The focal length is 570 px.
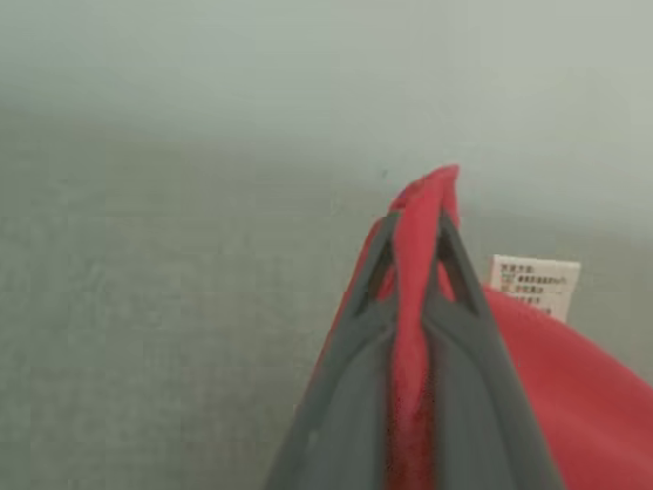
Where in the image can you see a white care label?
(536, 286)

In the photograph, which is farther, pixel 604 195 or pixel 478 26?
pixel 604 195

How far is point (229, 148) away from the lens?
50.2 centimetres

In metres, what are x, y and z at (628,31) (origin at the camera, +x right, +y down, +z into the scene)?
(0.251, -0.178, 0.438)

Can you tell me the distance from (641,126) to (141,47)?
44.0cm

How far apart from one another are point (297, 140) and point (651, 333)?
1.040 feet

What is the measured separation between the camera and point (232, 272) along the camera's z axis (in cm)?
27.8

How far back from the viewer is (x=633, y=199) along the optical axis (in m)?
0.562

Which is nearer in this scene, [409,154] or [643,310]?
[643,310]

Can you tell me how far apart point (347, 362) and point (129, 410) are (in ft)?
0.521

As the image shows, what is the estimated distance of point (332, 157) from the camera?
0.513 m

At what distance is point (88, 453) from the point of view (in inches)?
7.81

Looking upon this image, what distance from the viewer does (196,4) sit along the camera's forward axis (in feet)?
1.377

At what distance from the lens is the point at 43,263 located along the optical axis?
248 mm

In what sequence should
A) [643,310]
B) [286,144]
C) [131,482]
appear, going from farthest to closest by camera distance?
[286,144]
[643,310]
[131,482]

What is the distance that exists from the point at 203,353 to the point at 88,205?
97 mm

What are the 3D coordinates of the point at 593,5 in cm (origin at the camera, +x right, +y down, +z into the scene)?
(21.3, -19.2, 42.4)

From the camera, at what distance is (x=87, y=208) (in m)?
0.280
